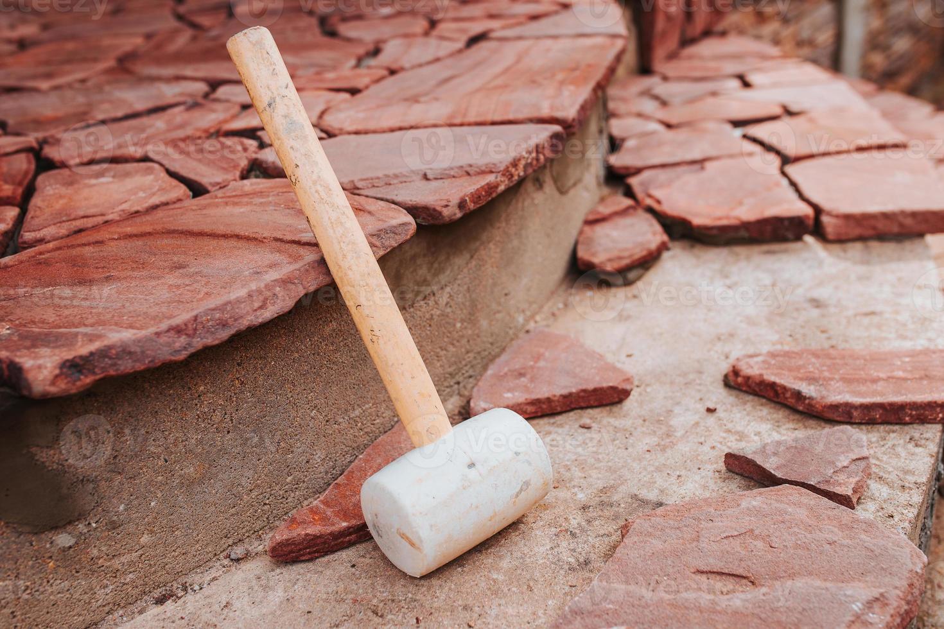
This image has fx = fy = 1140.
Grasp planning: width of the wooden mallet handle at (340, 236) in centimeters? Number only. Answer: 2.5
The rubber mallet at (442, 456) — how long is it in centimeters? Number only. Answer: 32.1
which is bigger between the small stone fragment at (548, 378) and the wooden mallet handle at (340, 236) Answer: wooden mallet handle
